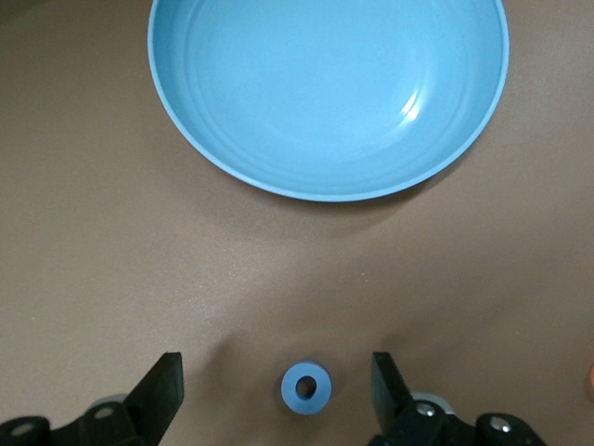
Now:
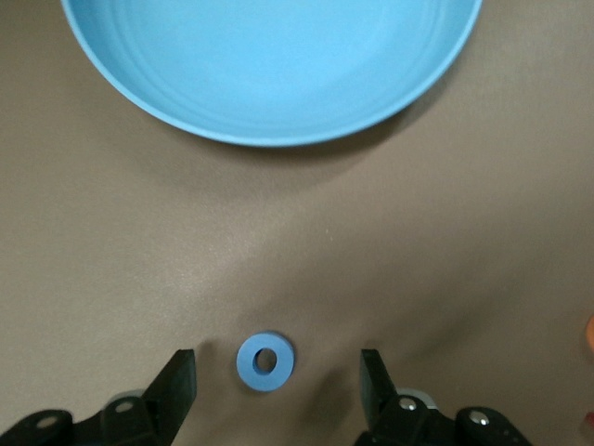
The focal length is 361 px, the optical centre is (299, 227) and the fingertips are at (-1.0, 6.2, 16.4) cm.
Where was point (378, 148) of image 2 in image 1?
[409, 202]
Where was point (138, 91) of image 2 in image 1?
[204, 142]
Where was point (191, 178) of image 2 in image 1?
[244, 220]
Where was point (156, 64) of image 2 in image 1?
[219, 120]
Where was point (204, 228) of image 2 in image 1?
[253, 264]
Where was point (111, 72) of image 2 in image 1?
[182, 123]
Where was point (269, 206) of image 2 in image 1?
[313, 249]
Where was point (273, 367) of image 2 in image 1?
[312, 393]
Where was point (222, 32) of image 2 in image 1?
[277, 95]
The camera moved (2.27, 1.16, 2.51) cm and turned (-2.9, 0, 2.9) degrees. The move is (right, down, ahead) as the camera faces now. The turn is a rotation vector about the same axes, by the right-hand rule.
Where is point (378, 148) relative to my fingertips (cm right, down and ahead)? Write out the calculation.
In image 1: (409, 202)
Lens distortion: small
With the camera's turn undone = (409, 202) rotated by (2.9, 0, -2.9) degrees = (408, 178)
Shift in x = 408 - 378 = 30 px
Pixels from centre = 408 - 299 = 109 px
Depth = (focal length * move right - pixels from centre * move ahead) / shift = (361 * 2.27 - 109 * 2.51) / 30 = (819.47 - 273.59) / 30 = 545.88 / 30 = 18.2 cm
Right of the camera = (x - centre x) * depth / focal length = (378 - 299) * 18.2 / 361 = 4.0 cm
Down from the camera = (y - centre y) * depth / focal length = (148 - 227) * 18.2 / 361 = -4.0 cm
Offset = (right, down, depth) - fingertips = (4.0, -4.0, 18.2) - (-1.0, 6.2, 16.4) = (5.0, -10.2, 1.8) cm
Would the fingertips close on that exact spot? no
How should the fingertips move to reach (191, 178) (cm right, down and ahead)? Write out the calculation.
In image 1: (244, 220)
Lens distortion: small
With the camera's turn undone = (244, 220) rotated by (2.9, 0, -2.9) degrees = (243, 204)
Shift in x = 243 - 191 = 52 px
Pixels from centre = 243 - 299 = -56 px
Depth = (focal length * move right - pixels from centre * move ahead) / shift = (361 * 2.27 - (-56) * 2.51) / 52 = (819.47 - (-140.56)) / 52 = 960.03 / 52 = 18.5 cm
Right of the camera = (x - centre x) * depth / focal length = (191 - 299) * 18.5 / 361 = -5.5 cm
Down from the camera = (y - centre y) * depth / focal length = (178 - 227) * 18.5 / 361 = -2.5 cm
Offset = (right, down, depth) - fingertips = (-5.5, -2.5, 18.5) - (-1.0, 6.2, 16.4) = (-4.5, -8.7, 2.1) cm
Would the fingertips close on that exact spot? no
